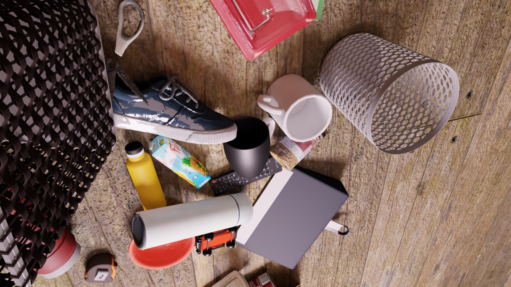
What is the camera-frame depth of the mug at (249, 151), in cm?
68.2
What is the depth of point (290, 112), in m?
0.600
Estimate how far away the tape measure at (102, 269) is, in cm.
74.1
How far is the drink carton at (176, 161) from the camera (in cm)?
66.0
